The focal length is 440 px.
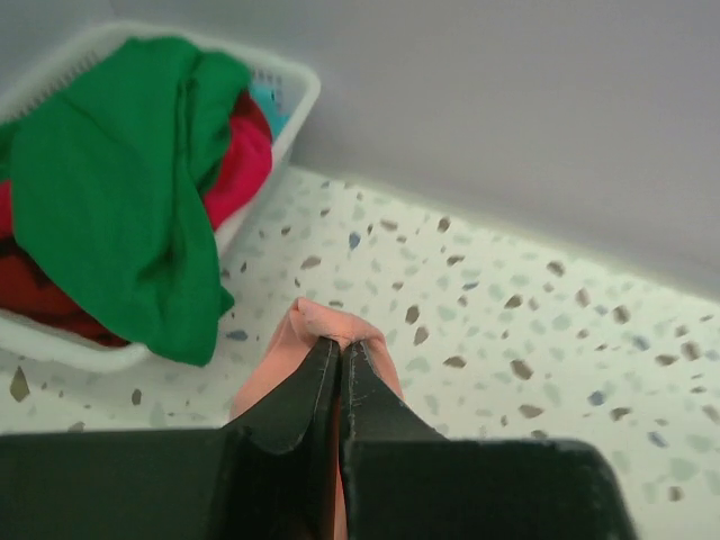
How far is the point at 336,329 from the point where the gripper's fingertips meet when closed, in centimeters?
1.4

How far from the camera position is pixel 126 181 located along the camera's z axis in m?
0.324

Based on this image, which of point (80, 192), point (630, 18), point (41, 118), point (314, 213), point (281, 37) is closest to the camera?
point (630, 18)

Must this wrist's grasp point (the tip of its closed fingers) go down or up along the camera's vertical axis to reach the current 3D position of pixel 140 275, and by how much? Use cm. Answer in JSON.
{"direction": "up", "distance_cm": 2.3}

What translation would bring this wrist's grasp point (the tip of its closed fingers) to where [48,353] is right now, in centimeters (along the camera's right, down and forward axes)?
(-19.7, 2.7, 13.1)

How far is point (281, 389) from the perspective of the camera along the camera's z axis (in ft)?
0.315

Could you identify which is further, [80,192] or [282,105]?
[282,105]

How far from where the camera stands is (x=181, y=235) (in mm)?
311

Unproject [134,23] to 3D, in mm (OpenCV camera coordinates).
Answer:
(-252, -271, 469)

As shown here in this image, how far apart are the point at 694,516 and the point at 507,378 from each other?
0.175 meters

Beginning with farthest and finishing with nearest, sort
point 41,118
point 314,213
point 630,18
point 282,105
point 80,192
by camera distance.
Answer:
point 314,213, point 282,105, point 41,118, point 80,192, point 630,18

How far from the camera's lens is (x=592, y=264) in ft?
1.553

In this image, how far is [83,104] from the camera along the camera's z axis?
357 millimetres

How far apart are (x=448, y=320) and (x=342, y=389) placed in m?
0.342

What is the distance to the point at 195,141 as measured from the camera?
330 millimetres

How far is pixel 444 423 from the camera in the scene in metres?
0.376

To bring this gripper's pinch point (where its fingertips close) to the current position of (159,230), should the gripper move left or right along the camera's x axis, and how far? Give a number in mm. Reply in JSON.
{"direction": "left", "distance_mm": 136}

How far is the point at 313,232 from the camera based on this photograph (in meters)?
0.473

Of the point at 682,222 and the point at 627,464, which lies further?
the point at 682,222

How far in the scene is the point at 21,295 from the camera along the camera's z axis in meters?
0.336

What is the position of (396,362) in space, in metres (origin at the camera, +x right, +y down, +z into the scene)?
(0.027, 0.082, 0.402)

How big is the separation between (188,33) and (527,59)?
1.131 feet

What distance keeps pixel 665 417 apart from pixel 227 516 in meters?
0.465

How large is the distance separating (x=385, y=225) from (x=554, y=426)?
0.257m

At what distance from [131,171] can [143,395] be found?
18.7 cm

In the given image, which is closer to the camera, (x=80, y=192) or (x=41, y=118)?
(x=80, y=192)

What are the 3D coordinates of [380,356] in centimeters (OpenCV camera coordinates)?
(0.4, 2.6, 14.0)
